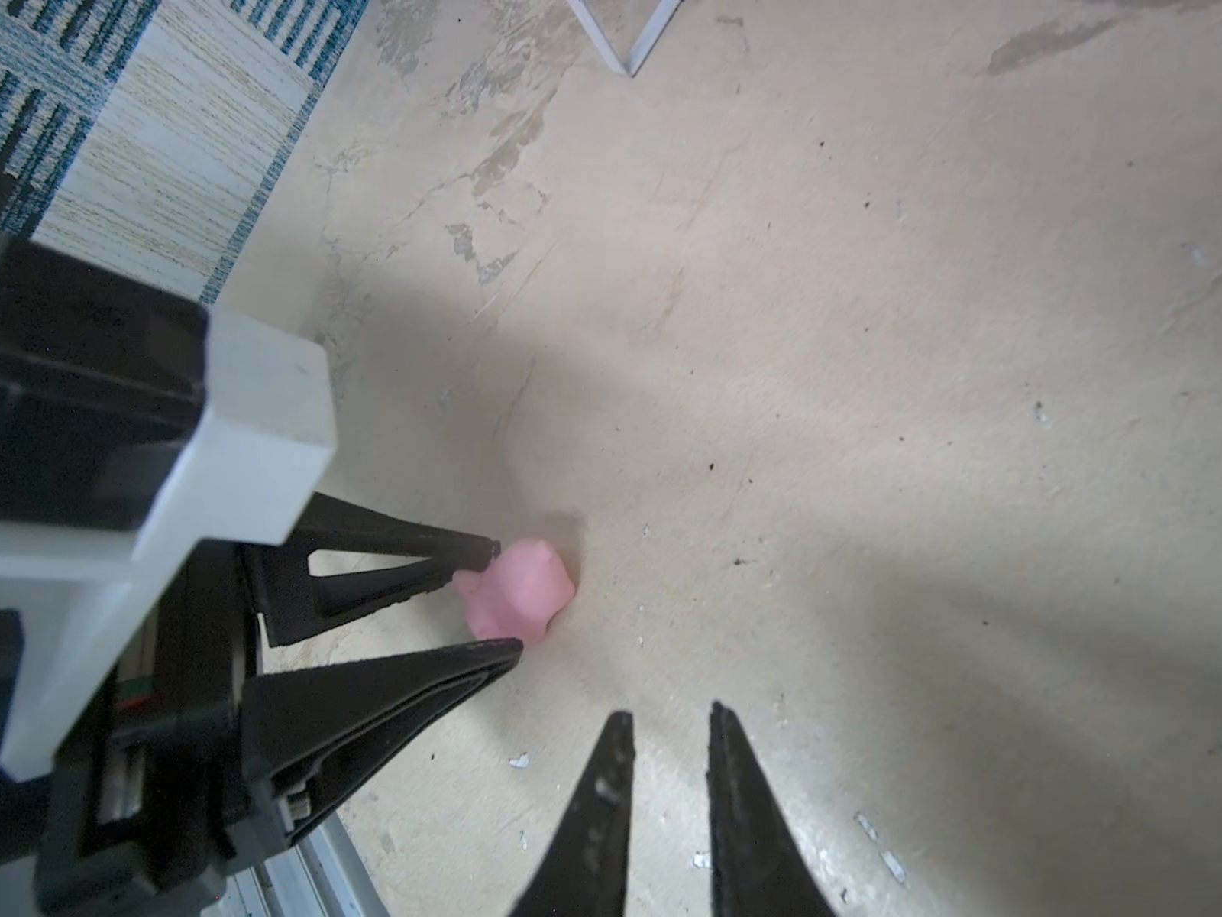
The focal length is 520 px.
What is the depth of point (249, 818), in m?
0.122
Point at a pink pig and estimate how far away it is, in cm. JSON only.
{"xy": [513, 597], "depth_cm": 19.2}
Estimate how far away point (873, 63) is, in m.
0.198
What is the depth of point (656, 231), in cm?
23.0
